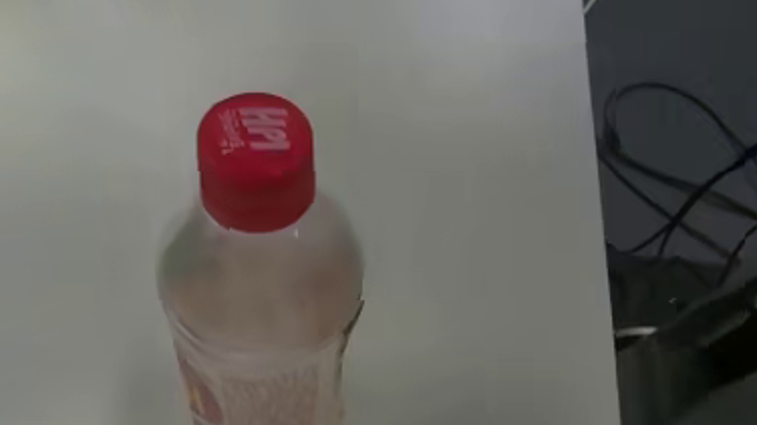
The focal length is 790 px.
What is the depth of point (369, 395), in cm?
39.7
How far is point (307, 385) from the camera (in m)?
0.27
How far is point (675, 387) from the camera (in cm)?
77.1
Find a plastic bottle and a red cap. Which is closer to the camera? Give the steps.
Plastic bottle: pixel (264, 297), depth ≈ 22.9 cm
Red cap: pixel (250, 164), depth ≈ 19.6 cm
Comparison: 19.6 < 22.9
Closer to the camera: red cap
